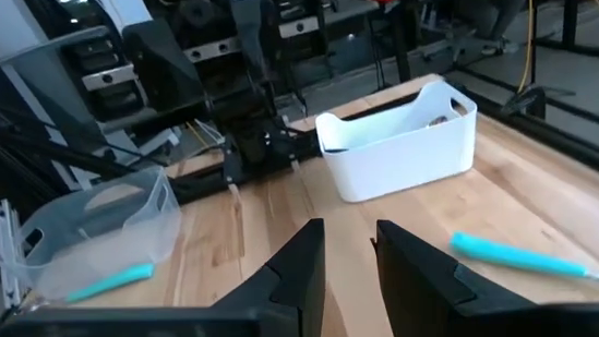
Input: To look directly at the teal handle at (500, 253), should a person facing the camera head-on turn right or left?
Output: left
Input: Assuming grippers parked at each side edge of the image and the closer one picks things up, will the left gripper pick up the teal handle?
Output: no
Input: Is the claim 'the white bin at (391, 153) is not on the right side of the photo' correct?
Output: no
